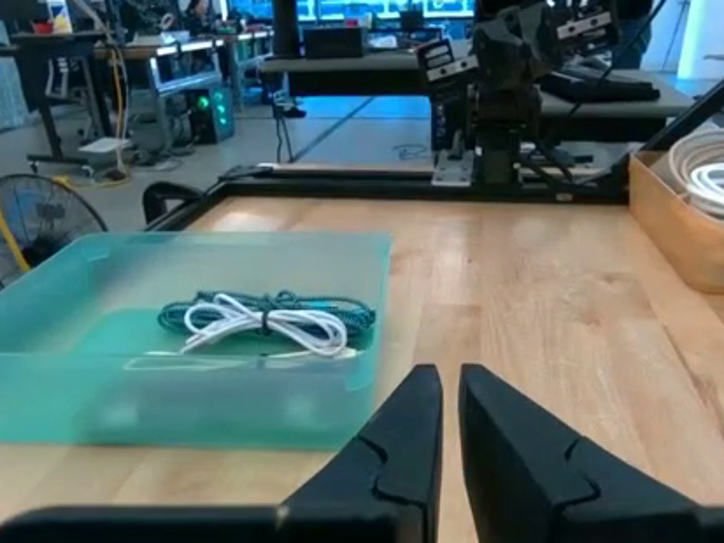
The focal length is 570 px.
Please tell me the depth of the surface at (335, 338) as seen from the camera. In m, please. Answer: 0.400 meters from the camera.
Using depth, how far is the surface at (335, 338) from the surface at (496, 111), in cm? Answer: Straight line: 41.8 centimeters.
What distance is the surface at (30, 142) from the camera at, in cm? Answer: Looks like 473.9 centimeters.
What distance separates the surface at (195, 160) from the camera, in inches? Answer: It's roughly 177.1 inches from the lens.
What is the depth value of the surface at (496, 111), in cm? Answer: Its depth is about 68.7 centimeters.
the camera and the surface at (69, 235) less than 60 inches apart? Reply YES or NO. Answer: NO
